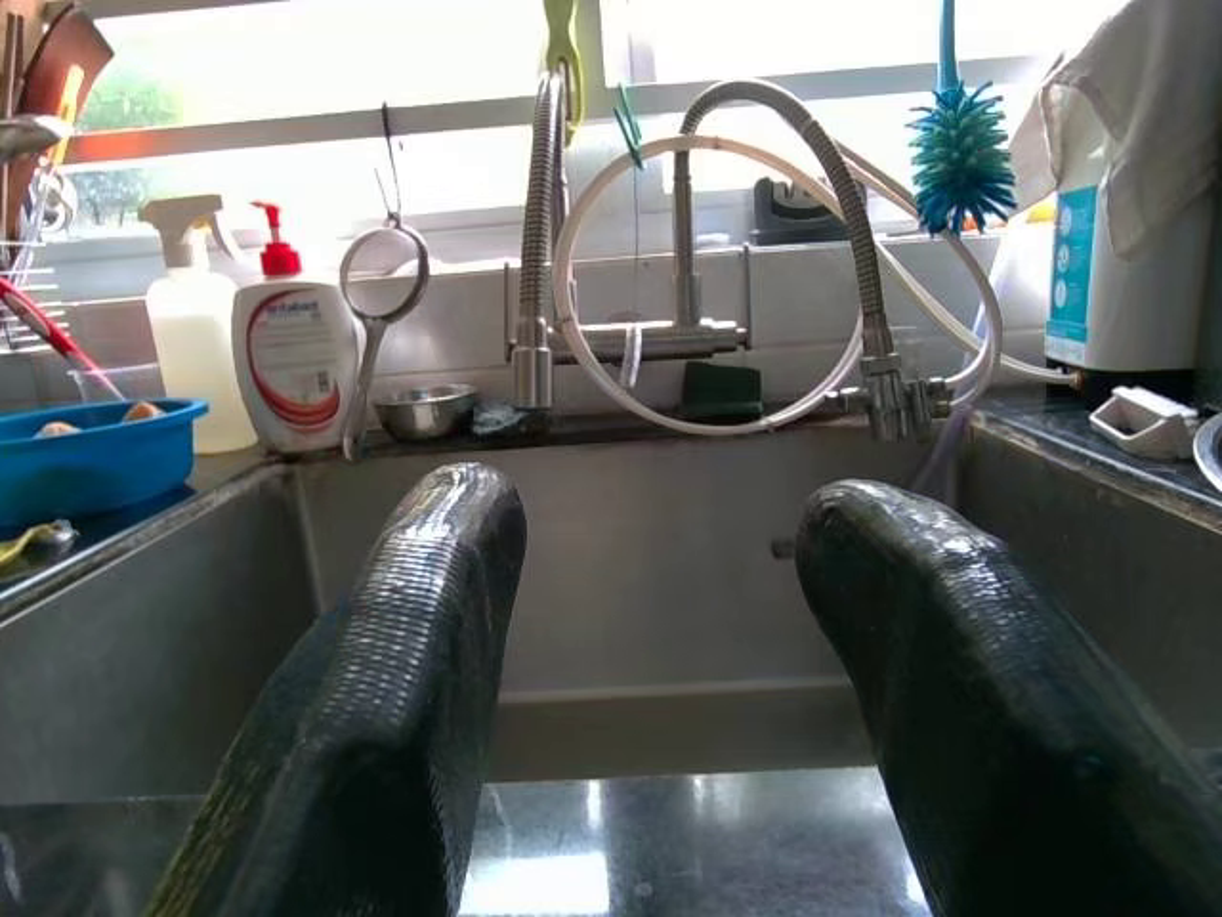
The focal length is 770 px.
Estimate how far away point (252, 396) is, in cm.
59.7
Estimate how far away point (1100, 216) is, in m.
0.48
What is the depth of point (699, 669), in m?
0.64
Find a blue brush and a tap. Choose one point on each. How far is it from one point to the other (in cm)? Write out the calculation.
Blue brush: at (963, 161), depth ≈ 45.6 cm
Tap: at (631, 344), depth ≈ 55.7 cm
Offset in the image plane ≈ 21.9 cm
Depth offset = 55.7 − 45.6 = 10.1 cm
Distance = √(offset in the image plane² + depth offset²) = √(21.9² + 10.1²) = 24.1 cm
